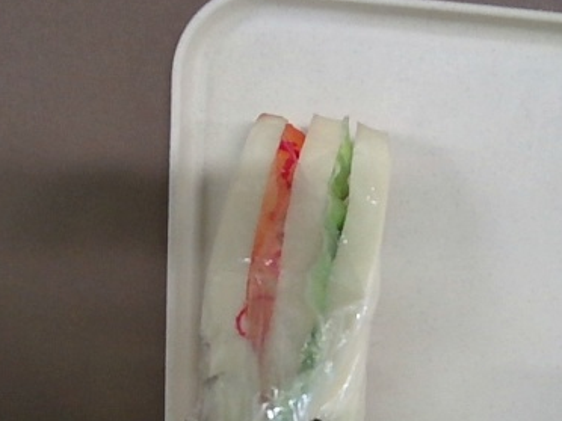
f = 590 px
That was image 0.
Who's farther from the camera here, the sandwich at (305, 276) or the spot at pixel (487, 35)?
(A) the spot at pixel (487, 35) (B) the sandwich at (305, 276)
(A)

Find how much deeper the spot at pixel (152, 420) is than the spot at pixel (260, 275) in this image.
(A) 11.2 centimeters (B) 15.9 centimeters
(A)

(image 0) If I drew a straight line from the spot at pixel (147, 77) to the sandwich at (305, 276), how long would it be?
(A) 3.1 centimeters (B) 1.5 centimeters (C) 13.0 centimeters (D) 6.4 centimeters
(C)

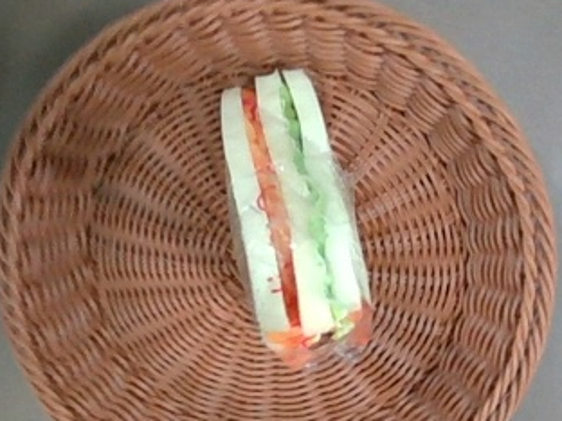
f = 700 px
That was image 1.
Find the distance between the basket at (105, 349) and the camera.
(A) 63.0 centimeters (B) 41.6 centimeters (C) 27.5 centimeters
(B)

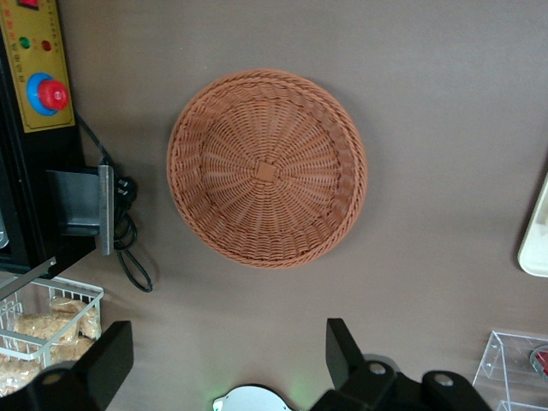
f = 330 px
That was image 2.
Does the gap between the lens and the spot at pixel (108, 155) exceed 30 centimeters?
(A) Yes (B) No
(A)

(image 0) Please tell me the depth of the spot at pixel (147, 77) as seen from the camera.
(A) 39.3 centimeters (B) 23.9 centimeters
(B)

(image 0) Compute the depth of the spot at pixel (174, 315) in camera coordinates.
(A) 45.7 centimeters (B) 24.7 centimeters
(B)

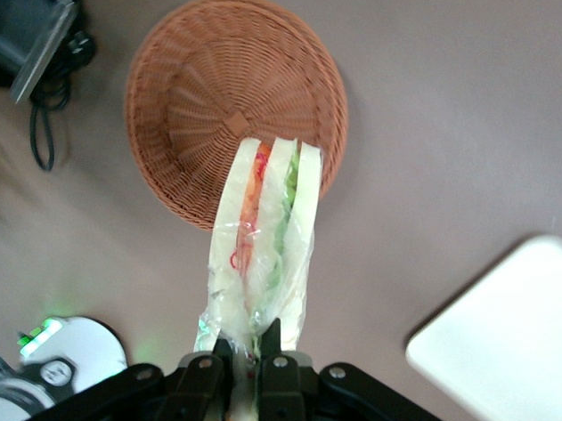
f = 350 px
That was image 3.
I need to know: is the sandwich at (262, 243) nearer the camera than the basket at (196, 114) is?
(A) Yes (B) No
(A)

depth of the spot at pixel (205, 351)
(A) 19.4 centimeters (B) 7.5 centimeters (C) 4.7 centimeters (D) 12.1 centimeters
(D)

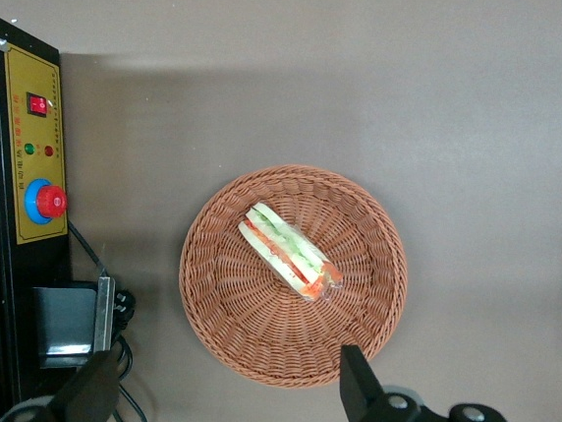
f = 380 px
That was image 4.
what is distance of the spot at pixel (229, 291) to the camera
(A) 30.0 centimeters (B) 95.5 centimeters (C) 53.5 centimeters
(C)

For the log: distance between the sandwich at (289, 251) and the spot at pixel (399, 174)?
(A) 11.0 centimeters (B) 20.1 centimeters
(B)

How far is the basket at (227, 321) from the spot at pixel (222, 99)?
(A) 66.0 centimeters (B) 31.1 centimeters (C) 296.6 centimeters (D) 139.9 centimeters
(B)

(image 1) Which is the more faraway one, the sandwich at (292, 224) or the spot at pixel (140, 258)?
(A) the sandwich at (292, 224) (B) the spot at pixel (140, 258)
(B)

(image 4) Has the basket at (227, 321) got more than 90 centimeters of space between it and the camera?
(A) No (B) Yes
(A)

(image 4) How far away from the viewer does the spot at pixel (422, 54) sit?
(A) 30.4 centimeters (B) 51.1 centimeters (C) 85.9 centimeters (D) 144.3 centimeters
(B)

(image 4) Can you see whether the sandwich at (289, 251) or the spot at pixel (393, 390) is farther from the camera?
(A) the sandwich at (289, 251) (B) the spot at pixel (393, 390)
(B)

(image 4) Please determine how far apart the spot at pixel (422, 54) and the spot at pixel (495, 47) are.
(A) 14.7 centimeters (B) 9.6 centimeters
(B)

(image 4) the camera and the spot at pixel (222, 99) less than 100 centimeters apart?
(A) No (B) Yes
(B)

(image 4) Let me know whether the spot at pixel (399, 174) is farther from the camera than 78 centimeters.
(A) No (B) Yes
(A)

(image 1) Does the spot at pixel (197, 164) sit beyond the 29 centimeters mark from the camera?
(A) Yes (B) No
(A)

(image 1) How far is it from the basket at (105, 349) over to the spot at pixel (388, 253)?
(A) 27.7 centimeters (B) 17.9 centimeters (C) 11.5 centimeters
(B)

